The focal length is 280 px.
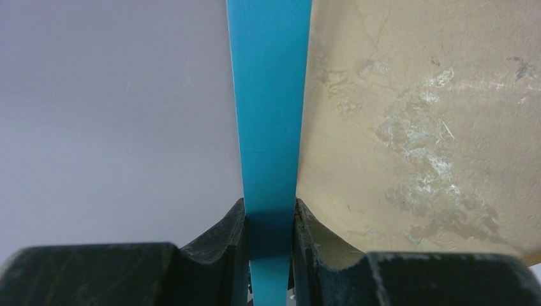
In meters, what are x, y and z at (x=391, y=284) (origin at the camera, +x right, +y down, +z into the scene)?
(0.014, 0.016, 0.034)

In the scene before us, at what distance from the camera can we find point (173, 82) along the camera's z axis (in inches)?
26.79

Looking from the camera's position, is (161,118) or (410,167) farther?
(161,118)

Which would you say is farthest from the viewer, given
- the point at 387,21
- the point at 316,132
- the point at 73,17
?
the point at 73,17

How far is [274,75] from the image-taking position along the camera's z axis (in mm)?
79

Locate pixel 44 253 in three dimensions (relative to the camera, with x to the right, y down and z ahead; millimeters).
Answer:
(-28, 12, 33)

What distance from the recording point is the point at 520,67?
214 mm

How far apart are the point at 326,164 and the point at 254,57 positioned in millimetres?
393

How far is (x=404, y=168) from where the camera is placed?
1.069 feet

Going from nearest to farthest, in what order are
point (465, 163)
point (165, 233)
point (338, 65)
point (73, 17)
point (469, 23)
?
point (469, 23)
point (465, 163)
point (338, 65)
point (73, 17)
point (165, 233)

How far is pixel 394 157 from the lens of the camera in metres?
0.336

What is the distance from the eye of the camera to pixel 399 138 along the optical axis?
1.063 ft

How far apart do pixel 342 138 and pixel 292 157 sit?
329 mm

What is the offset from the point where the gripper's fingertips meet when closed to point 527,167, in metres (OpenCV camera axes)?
(0.207, -0.017, 0.074)

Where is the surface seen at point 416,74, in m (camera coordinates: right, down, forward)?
(0.149, -0.087, 0.291)

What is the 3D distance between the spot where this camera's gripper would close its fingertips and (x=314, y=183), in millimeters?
358

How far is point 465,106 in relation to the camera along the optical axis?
0.255 meters

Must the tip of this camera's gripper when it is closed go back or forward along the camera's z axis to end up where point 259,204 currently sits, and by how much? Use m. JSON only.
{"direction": "back", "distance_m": 0.039}

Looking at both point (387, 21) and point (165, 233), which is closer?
point (387, 21)

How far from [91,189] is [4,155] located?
6.54 inches

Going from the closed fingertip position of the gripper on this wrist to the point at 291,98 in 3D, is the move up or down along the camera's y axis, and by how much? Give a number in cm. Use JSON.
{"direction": "up", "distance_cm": 4.4}

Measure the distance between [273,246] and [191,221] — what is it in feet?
2.317

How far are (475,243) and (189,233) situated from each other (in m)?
0.686

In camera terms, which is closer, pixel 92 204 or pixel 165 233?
pixel 92 204

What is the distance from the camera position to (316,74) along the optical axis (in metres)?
0.438

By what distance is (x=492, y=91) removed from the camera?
23.4 cm

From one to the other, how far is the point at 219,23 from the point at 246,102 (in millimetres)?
715
